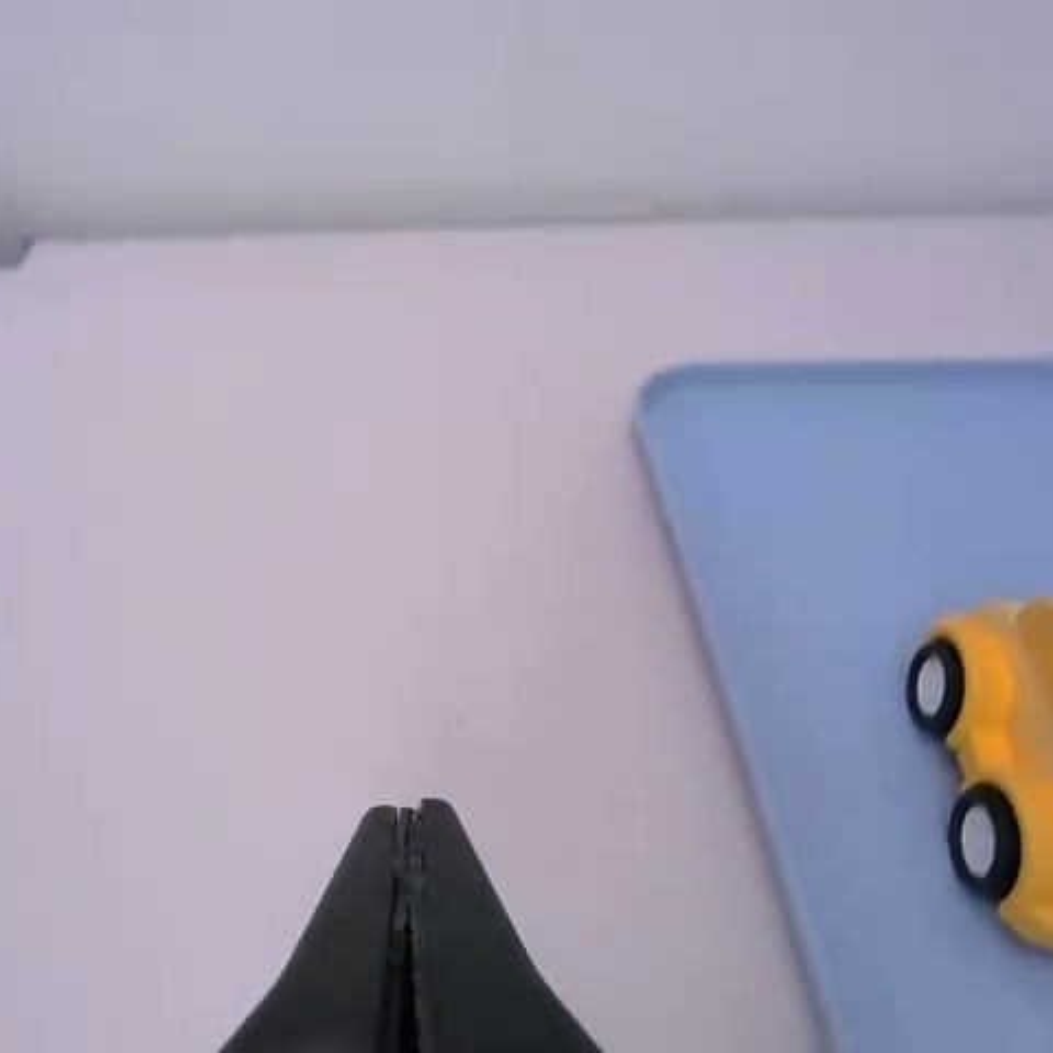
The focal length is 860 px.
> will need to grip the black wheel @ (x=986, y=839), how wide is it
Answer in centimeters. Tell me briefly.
About 1.9 cm, judging by the image.
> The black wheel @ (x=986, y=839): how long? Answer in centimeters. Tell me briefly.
Looks like 2.8 cm.
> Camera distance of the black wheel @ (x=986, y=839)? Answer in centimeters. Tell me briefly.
Somewhere near 21.8 cm.
